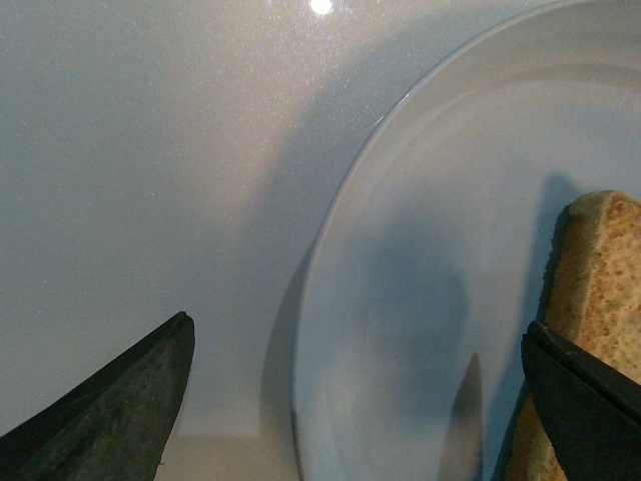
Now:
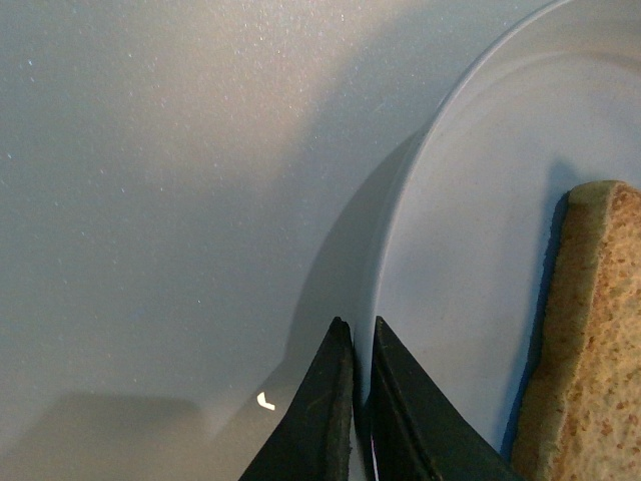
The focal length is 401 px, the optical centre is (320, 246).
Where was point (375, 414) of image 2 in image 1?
on the gripper
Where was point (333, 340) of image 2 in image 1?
on the gripper
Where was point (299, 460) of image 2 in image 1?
on the gripper
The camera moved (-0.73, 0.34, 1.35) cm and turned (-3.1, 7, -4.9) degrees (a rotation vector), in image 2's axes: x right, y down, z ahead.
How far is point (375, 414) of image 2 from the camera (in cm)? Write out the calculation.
Same point in image 1: it moves with the camera, so can't triangulate
Depth by eye ≈ 7.9 cm
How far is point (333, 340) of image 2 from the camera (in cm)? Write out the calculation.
Same point in image 1: it moves with the camera, so can't triangulate
Depth by eye ≈ 8.6 cm
